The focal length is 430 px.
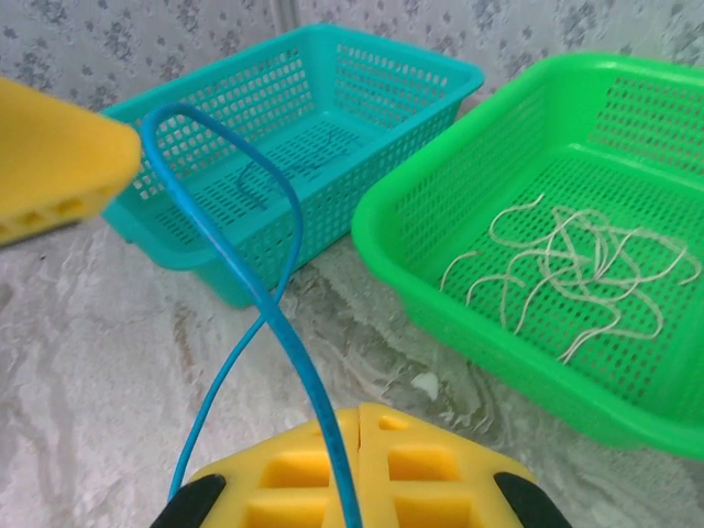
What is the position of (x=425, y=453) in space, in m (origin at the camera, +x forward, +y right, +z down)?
(0.071, 0.012, 0.032)

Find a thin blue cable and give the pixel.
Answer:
(255, 286)

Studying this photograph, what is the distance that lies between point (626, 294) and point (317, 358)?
0.821 ft

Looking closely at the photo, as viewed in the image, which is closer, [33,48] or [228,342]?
[228,342]

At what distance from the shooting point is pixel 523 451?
0.908 ft

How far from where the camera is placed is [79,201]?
135 mm

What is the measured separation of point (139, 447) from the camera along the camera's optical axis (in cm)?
29.8

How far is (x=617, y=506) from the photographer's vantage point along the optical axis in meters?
0.251

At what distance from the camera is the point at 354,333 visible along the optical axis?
13.67 inches

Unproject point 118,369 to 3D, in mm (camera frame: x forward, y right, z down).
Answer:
(342, -189, 84)

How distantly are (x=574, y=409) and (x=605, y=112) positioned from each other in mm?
345

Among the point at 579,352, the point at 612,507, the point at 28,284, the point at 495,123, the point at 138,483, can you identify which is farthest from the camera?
the point at 28,284

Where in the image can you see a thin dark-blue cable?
(270,165)

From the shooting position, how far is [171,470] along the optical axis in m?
0.286

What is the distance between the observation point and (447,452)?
2.77 inches

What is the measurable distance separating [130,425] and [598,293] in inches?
14.76

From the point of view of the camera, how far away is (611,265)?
364 mm

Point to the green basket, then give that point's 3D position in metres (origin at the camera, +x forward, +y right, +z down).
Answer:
(440, 176), at (0.350, 0.071, -0.072)

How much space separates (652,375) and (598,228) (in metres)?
0.140

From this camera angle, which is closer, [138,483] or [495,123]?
[138,483]
